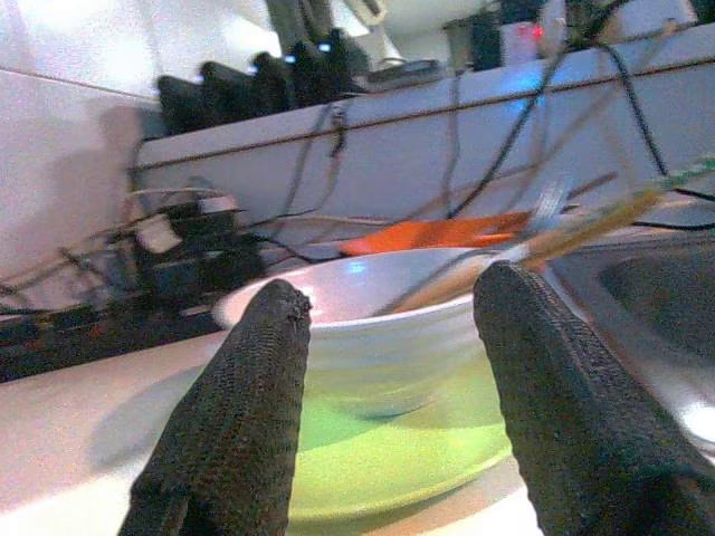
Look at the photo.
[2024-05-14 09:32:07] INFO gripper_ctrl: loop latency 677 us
Any idea how far the stick-like utensil located at (559, 229) is from pixel (156, 204) in cm? Answer in JSON. -> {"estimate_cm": 66.4}
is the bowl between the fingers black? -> No, it's white.
Find which of the bowl located at (380, 324) and pixel (192, 317) lies farther from the camera. Answer in JSON. -> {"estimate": "pixel (192, 317)"}
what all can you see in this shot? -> A white bowl on a green plate, a stick-like utensil in the bowl, an orange item behind it, a sink edge, cables, a row of dark objects on a ledge, and two dark gripper fingers.
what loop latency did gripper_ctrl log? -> It logged a loop latency of 677 us.
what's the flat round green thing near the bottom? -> It looks like a green plate.
